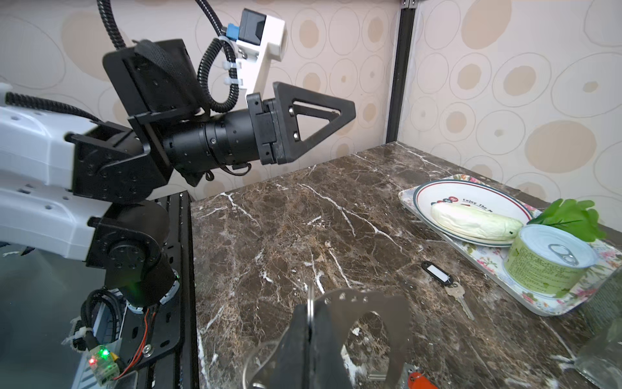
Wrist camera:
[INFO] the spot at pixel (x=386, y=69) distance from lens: 28.9in
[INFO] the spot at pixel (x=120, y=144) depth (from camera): 8.4in
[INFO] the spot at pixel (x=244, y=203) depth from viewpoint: 21.2in
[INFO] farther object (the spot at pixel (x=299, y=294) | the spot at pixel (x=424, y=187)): the spot at pixel (x=424, y=187)
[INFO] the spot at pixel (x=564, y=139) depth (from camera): 17.9in
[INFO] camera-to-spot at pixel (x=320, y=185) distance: 22.9in
